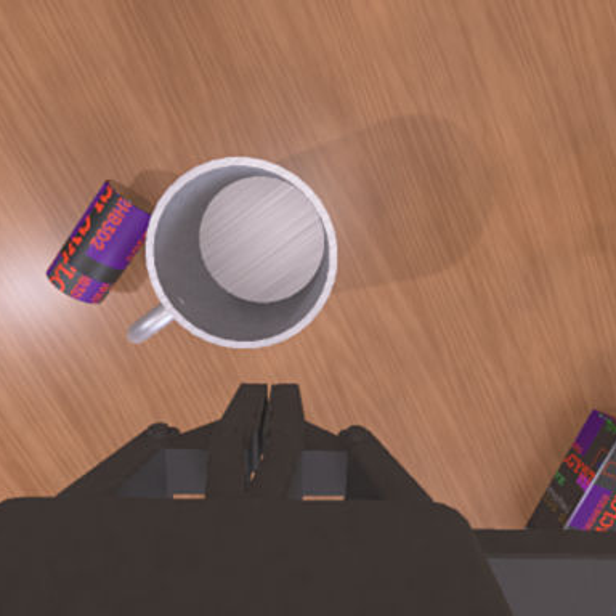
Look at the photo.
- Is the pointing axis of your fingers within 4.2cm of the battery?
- No.
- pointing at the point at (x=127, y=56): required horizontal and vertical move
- Left: 8.6cm, up: 13.0cm.
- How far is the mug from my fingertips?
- 14.8cm.
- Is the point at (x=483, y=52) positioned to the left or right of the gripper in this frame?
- Right.
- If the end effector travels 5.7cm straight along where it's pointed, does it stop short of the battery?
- Yes.
